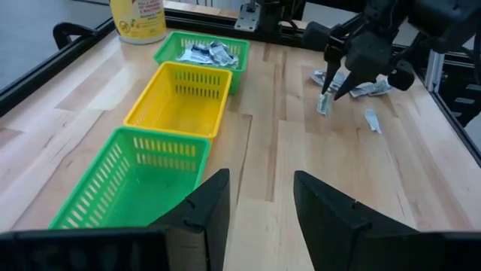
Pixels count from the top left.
1. How far are the pincers' tips from the green-striped sachet at (324, 103)?
Roughly 36.6cm.
